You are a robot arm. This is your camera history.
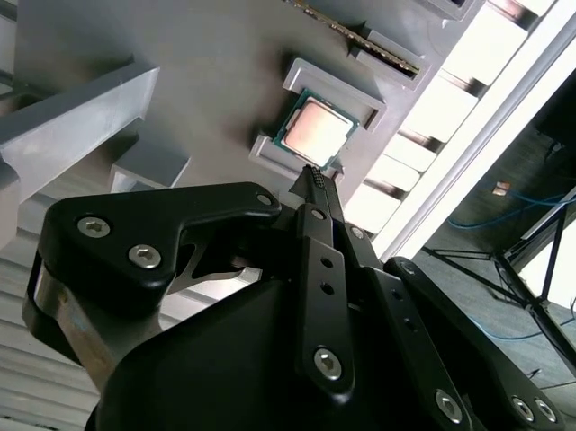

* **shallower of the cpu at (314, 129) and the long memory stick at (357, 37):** the long memory stick
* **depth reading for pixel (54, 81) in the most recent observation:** 20.9 centimetres
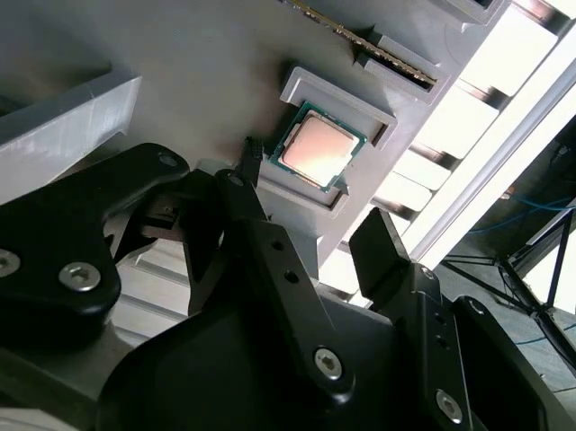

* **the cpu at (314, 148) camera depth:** 18.2 centimetres
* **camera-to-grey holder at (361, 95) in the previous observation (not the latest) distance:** 19.6 centimetres
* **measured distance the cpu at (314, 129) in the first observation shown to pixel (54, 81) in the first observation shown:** 15.6 centimetres
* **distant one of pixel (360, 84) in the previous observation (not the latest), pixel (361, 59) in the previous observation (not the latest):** pixel (360, 84) in the previous observation (not the latest)
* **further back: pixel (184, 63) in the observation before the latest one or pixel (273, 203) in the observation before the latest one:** pixel (184, 63) in the observation before the latest one
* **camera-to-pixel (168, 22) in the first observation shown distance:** 19.0 centimetres
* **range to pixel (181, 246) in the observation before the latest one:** 9.4 centimetres
